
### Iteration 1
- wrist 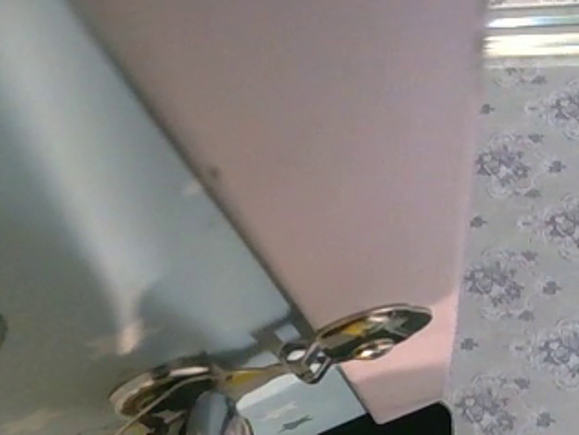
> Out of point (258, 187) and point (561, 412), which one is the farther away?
point (561, 412)
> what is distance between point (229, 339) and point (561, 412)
61 centimeters
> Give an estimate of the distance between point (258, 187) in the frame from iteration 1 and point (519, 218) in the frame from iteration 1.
67 centimeters
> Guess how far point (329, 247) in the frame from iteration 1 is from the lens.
7 centimeters

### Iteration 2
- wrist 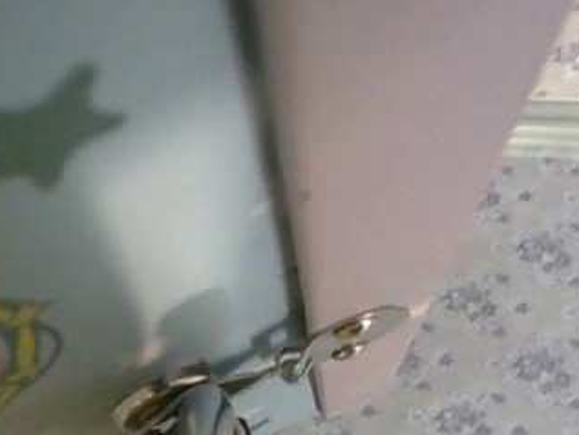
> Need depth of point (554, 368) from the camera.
66 centimeters
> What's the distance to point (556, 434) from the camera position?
64 centimeters
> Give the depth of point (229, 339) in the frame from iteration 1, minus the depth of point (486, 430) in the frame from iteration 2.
-57 centimeters
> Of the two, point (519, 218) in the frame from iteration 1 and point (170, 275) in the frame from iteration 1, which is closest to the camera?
point (170, 275) in the frame from iteration 1
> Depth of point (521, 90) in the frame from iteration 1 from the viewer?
73 centimeters
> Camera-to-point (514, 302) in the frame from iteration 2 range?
70 centimeters
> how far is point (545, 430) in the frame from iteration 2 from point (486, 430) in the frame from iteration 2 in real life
5 centimeters
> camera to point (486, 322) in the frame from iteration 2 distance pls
69 centimeters
